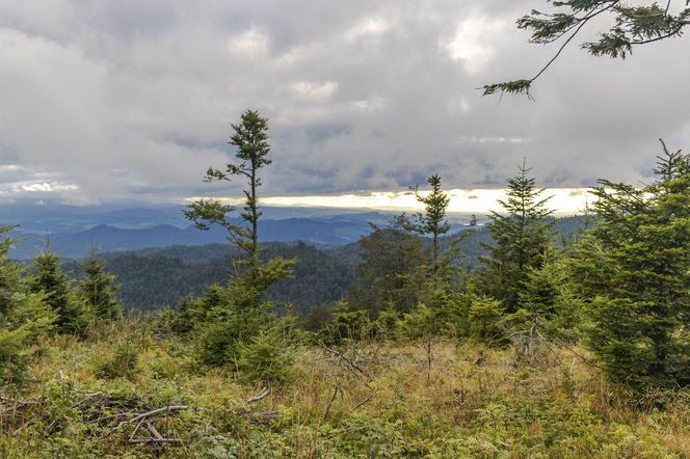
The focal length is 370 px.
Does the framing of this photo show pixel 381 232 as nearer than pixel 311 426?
No

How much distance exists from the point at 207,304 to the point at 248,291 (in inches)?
471

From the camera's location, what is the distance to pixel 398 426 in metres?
4.57

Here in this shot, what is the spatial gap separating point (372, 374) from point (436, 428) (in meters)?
2.74

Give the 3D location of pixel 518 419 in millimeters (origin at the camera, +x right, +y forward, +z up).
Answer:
(2222, 4801, -2435)

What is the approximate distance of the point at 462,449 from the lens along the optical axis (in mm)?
3561

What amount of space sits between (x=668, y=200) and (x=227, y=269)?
13.6 metres

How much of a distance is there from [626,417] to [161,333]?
43.2 ft

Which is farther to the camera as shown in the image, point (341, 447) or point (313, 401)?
point (313, 401)

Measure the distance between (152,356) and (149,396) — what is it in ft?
19.2

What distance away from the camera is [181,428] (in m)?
3.82

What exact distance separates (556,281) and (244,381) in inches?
448

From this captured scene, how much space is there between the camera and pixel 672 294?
5.54 meters

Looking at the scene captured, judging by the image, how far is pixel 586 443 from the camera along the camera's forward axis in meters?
4.07

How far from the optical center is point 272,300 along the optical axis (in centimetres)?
1095

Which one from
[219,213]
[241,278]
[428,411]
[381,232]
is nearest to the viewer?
[428,411]

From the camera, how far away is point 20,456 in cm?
306

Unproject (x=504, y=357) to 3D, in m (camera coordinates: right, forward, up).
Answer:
(4.13, 9.67, -3.32)

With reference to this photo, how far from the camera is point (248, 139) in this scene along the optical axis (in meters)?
21.3

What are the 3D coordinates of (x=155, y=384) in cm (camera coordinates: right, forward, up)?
(-255, 504, -209)

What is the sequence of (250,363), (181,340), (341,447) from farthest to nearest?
1. (181,340)
2. (250,363)
3. (341,447)

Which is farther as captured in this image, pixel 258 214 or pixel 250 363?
pixel 258 214

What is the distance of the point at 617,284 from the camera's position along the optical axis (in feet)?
19.3
